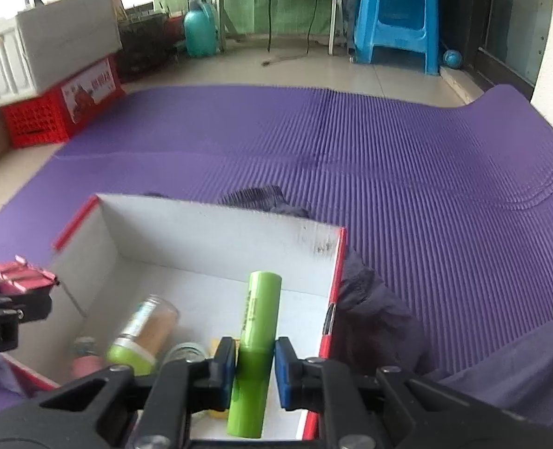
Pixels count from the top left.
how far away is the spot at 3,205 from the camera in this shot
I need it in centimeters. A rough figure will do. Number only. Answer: 57
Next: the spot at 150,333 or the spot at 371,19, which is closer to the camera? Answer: spot at 150,333
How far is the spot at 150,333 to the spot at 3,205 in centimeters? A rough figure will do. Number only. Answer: 54
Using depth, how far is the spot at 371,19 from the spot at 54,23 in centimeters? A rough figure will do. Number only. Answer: 108
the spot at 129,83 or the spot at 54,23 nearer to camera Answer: spot at 54,23
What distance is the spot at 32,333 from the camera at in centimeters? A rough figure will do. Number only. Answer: 27
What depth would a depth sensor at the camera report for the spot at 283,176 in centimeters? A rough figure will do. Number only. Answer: 59
